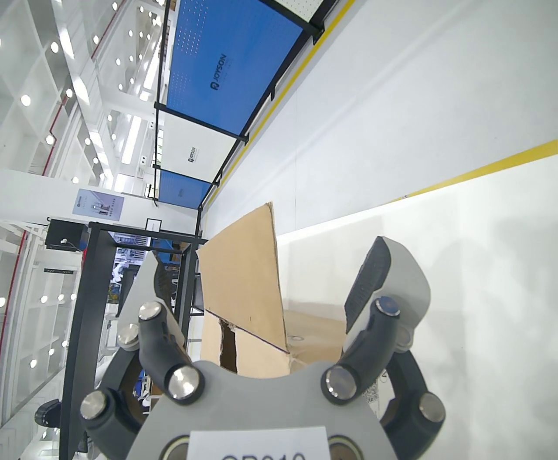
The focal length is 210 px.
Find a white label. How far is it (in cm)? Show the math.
Pixel: (293, 443)
Edge pixels: (188, 443), (328, 443)
Apparent size = 328 − 188 = 140 px
Real size ≈ 3.1 cm
Depth = focal length × real size ÷ apparent size = 210 × 3.1 ÷ 140 = 4.7 cm
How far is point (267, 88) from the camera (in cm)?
219.6
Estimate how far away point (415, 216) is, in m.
0.24
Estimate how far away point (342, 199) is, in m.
1.21
